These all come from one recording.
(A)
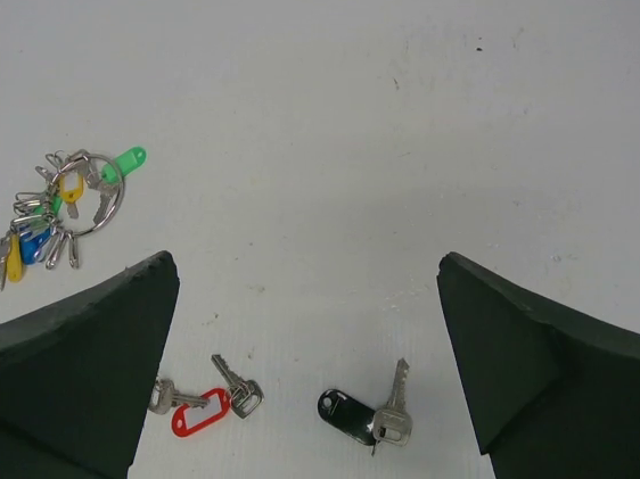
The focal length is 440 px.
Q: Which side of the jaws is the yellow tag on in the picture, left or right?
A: left
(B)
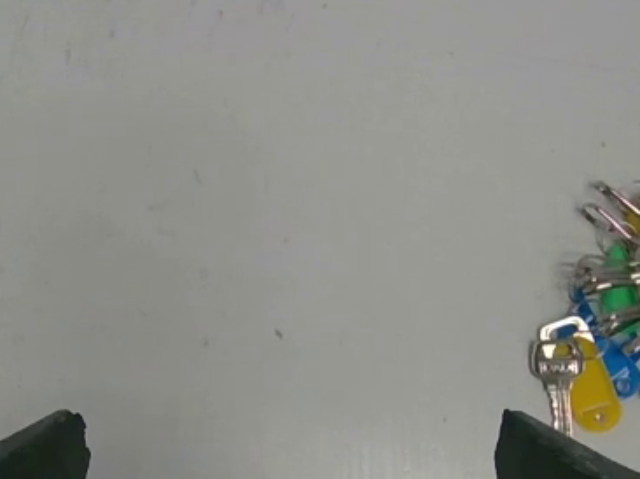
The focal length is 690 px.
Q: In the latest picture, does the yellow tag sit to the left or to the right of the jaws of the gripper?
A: right
